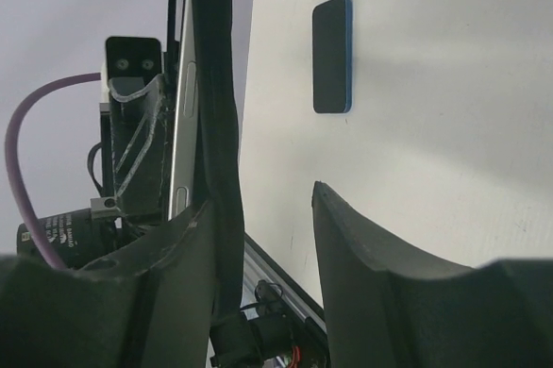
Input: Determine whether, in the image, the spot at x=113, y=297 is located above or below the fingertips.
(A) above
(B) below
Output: B
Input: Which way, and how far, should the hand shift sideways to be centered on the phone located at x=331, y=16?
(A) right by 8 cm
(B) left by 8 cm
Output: A
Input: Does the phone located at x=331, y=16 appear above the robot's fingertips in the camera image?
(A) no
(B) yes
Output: B
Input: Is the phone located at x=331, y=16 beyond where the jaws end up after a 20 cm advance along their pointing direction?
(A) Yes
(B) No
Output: A
